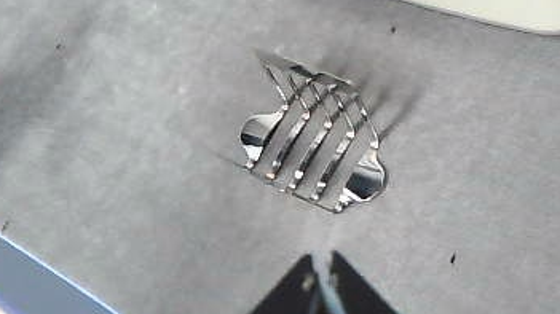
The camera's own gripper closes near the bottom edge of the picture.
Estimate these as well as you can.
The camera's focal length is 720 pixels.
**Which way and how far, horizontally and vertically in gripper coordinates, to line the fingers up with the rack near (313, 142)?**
0.006m to the left / 0.107m down.

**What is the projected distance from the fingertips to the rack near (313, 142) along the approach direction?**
0.339m.

